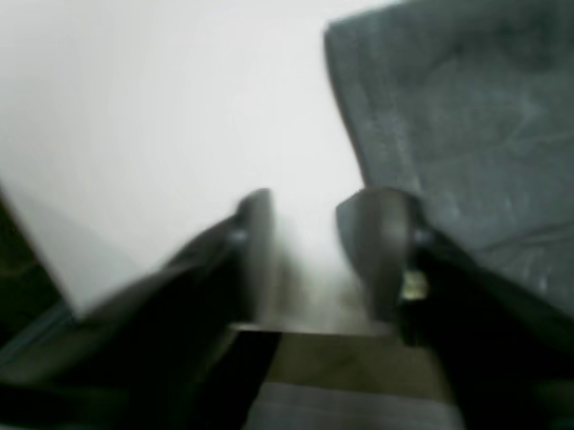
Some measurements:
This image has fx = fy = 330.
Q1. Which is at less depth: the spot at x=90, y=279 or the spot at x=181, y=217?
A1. The spot at x=181, y=217

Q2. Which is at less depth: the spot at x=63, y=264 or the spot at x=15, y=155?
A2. The spot at x=15, y=155

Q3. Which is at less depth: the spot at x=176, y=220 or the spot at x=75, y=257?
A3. The spot at x=176, y=220

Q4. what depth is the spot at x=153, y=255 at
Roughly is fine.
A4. 20 centimeters

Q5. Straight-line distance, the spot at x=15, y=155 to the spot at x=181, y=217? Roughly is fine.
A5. 10 centimeters

